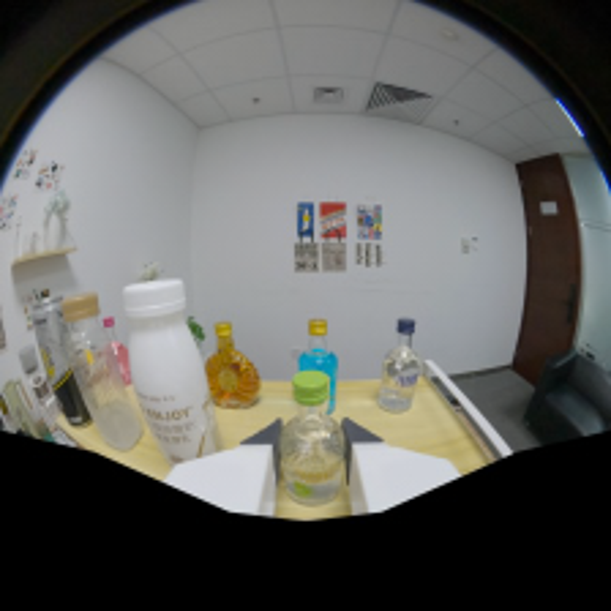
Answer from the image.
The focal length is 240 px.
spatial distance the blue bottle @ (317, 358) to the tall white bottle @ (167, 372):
13.9 cm.
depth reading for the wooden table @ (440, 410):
21.6 cm.
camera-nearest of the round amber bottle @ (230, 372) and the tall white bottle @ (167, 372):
The tall white bottle.
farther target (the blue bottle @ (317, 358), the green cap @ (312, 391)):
The blue bottle.
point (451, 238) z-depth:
179.2 cm.
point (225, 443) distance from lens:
18.3 cm.
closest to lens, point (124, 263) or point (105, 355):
Point (105, 355).
